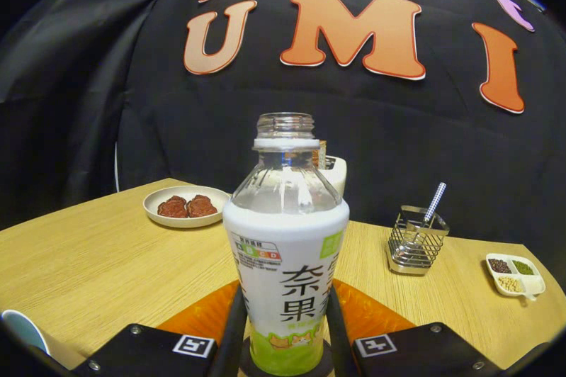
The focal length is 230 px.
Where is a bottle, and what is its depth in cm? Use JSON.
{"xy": [286, 256], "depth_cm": 8.3}
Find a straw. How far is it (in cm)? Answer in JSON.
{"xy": [436, 200], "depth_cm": 30.0}
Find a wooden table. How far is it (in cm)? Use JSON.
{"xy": [112, 263], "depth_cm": 24.4}
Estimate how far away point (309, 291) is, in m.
0.093
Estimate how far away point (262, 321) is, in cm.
10.3
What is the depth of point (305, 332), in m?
0.104
